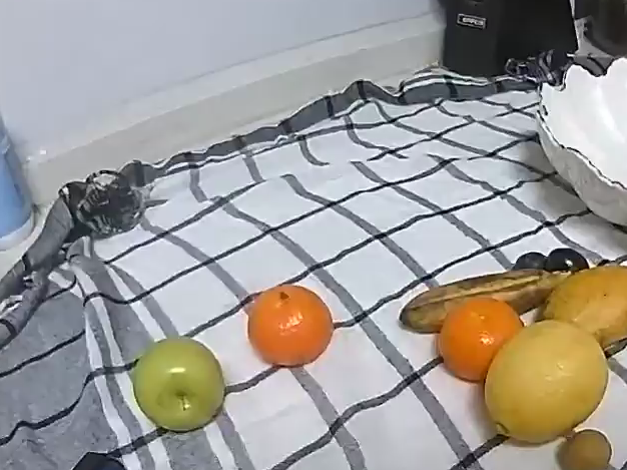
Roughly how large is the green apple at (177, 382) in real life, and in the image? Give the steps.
Physical size ~ 4.9 cm
Edge pixels: (163, 339), (194, 430)
Size in pixels = sqrt((194 - 163)**2 + (430 - 339)**2) = 96 px
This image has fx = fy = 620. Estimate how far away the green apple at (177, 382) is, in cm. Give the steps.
Depth = focal length * physical size / size in pixels = 620 * 4.9 / 96 = 31.6 cm
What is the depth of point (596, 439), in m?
0.270
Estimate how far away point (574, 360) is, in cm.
27.1
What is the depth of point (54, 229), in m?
0.434
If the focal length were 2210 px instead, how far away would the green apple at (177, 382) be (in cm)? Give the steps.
Depth = focal length * physical size / size in pixels = 2210 * 4.9 / 96 = 112.8 cm
